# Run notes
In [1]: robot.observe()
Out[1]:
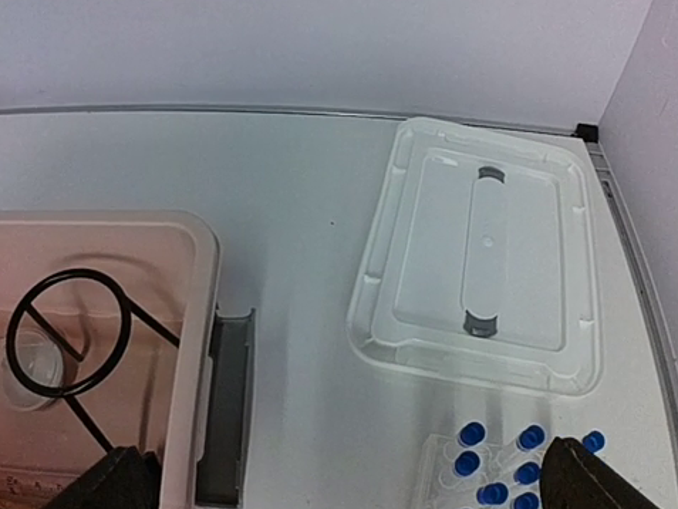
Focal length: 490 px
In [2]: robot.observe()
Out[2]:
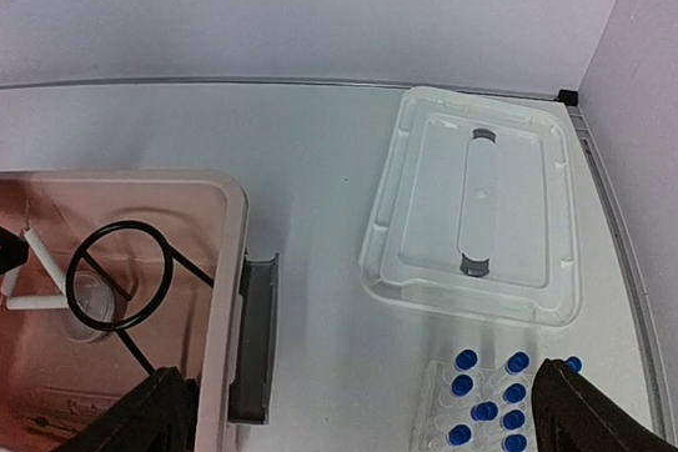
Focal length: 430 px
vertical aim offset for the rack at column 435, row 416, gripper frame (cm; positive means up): -22
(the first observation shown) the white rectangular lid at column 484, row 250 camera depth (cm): 44
